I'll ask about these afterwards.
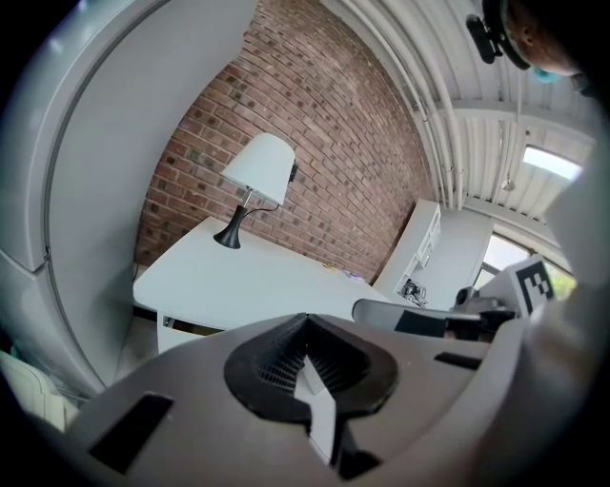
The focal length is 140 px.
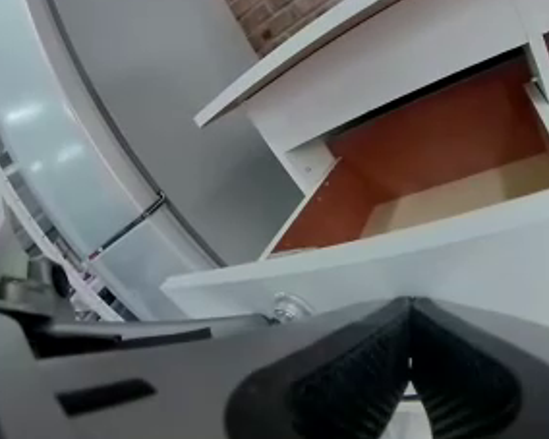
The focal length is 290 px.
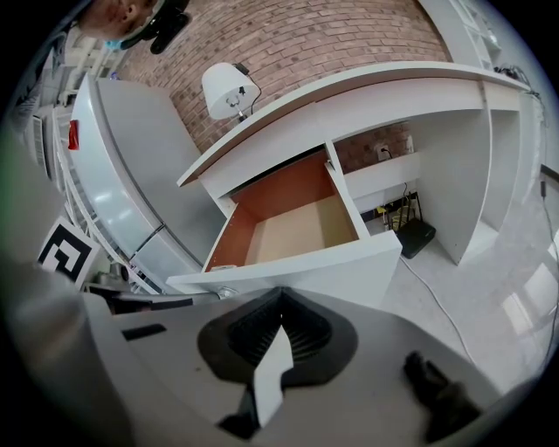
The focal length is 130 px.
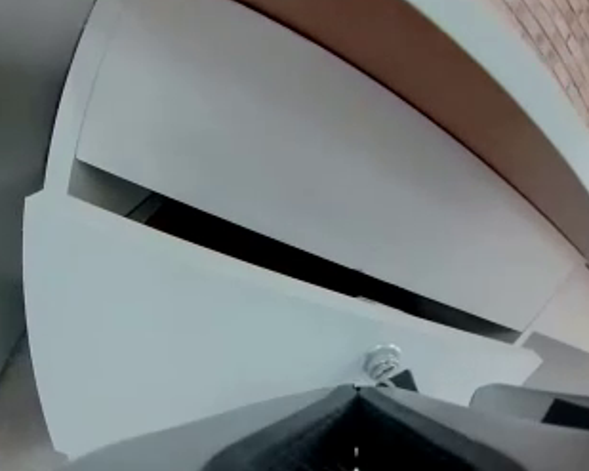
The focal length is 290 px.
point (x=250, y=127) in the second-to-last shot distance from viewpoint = 19 centimetres.
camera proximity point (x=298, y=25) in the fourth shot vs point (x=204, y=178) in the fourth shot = Point (x=298, y=25) in the fourth shot.
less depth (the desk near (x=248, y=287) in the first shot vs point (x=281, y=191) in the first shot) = The desk near (x=248, y=287) in the first shot.
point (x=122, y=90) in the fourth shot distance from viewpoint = 10 centimetres.
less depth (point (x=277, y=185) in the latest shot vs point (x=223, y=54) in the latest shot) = Point (x=223, y=54) in the latest shot.
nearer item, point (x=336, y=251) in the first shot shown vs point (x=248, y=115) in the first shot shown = Point (x=248, y=115) in the first shot shown.
